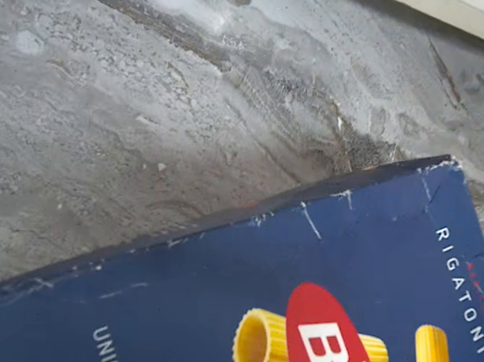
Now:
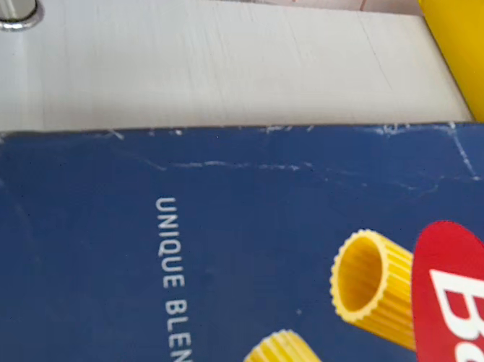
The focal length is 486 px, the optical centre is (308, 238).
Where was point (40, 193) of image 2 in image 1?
moved
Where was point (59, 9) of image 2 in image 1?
out of view
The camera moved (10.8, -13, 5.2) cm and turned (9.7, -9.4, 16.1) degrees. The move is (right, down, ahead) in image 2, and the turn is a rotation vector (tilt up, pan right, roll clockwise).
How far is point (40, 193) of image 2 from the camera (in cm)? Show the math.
Match in image 1: it moved, so can't triangulate
Estimated depth ≈ 9.3 cm
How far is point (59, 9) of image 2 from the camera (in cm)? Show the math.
Match in image 1: out of view, so can't triangulate
Estimated depth ≈ 26.5 cm
